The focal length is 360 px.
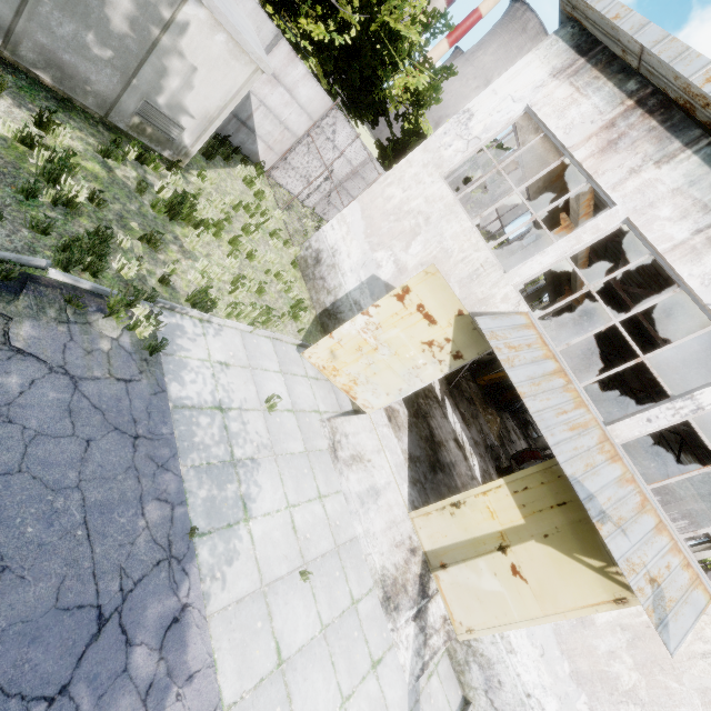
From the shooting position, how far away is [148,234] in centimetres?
703

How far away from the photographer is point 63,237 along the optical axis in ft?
18.7

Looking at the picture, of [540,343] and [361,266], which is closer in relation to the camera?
[540,343]

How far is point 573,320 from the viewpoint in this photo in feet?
78.2

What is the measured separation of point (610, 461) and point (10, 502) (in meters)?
9.08

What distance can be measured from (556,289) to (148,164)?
84.6 feet

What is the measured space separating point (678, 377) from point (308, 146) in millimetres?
20552

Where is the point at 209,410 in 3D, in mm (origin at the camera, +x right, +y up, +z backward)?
(-2589, -975, -6301)

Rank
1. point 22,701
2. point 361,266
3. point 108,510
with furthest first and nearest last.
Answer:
point 361,266 > point 108,510 > point 22,701

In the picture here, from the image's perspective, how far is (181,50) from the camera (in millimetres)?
7375

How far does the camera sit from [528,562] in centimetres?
768

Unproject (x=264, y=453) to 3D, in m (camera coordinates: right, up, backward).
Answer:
(-1.74, -1.89, -6.84)

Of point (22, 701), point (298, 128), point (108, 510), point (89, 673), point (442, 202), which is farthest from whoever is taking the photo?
point (298, 128)

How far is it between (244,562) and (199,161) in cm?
1079

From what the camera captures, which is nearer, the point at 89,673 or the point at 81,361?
the point at 89,673

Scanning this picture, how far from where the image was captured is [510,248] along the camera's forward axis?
17.8m

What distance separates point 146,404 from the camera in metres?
5.40

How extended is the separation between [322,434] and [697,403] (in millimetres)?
7563

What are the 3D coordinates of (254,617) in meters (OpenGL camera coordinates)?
(-1.44, -3.75, -5.10)

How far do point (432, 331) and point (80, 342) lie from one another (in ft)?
21.9

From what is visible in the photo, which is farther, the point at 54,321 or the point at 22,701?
the point at 54,321

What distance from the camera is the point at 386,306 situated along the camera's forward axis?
8.01 metres

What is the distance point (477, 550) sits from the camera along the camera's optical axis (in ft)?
27.0
